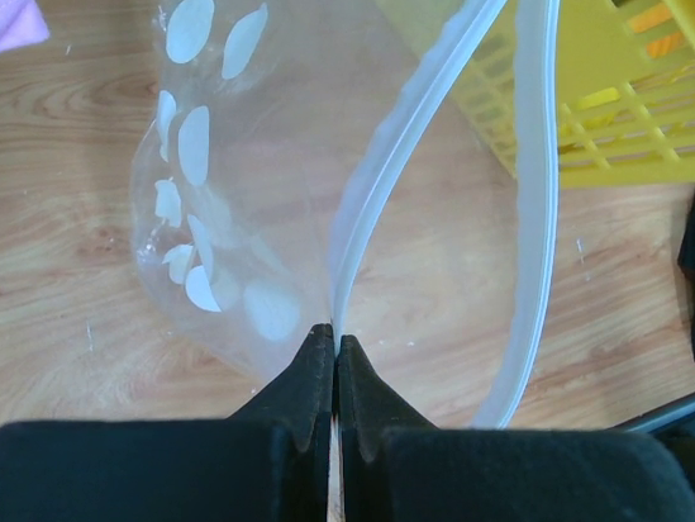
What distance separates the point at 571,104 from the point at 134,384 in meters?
0.35

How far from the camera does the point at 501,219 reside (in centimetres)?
44.0

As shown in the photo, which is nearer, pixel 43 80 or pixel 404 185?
pixel 43 80

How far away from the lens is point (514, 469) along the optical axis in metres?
0.03

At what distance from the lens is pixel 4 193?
32.9cm

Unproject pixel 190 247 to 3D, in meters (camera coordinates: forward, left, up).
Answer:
(0.352, 0.112, 0.009)

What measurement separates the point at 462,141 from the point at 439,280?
122 millimetres

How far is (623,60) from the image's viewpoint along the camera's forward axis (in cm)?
26.3

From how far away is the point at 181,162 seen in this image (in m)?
0.35

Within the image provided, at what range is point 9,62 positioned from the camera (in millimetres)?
333

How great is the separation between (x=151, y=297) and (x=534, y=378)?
0.34 metres

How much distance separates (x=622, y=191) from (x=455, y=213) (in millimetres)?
184

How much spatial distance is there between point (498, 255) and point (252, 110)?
240 mm

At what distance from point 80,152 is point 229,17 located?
14.3 centimetres

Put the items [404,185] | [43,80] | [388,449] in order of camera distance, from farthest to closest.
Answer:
[404,185]
[43,80]
[388,449]

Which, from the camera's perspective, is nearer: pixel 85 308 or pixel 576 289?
pixel 85 308

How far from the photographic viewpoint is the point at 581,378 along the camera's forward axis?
1.517 feet

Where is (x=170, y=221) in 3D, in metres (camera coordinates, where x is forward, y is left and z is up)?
(0.353, 0.127, 0.028)

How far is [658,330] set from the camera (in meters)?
0.49

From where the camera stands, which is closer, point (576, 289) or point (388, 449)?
point (388, 449)

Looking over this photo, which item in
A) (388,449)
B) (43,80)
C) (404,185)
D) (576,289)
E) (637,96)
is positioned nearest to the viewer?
(388,449)

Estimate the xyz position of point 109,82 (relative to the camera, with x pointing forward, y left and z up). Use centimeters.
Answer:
(35.1, 16.9, 12.6)

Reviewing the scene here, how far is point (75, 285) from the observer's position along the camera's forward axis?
34.0 centimetres
